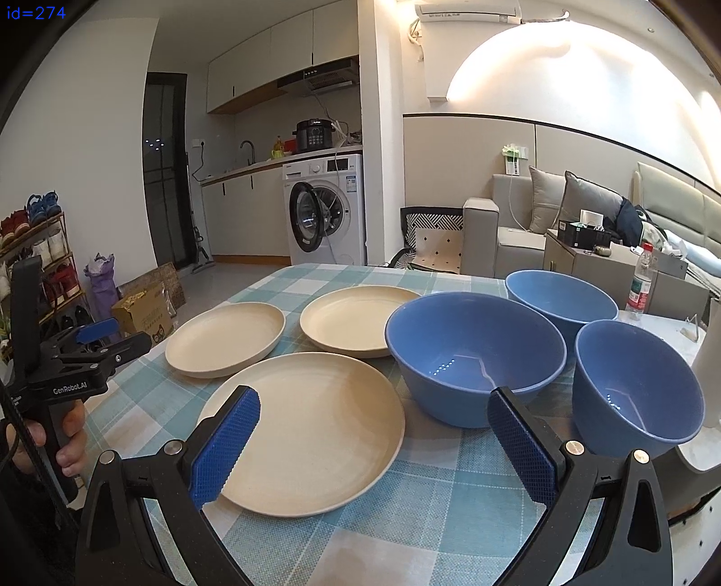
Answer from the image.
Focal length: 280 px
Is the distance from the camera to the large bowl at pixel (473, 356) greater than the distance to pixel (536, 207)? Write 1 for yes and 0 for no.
0
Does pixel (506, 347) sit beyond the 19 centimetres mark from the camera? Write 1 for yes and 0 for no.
1
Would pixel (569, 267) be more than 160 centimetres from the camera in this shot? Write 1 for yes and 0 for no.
0
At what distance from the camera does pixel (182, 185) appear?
200.6 centimetres.
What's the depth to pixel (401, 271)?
63.6 centimetres.
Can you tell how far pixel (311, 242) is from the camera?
170.1 centimetres.
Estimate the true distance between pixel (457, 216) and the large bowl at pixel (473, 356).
195.6 centimetres.
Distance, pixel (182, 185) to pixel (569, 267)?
301.4 centimetres.
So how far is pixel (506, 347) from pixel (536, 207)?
170.9 centimetres.
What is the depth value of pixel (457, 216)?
199.7 centimetres.
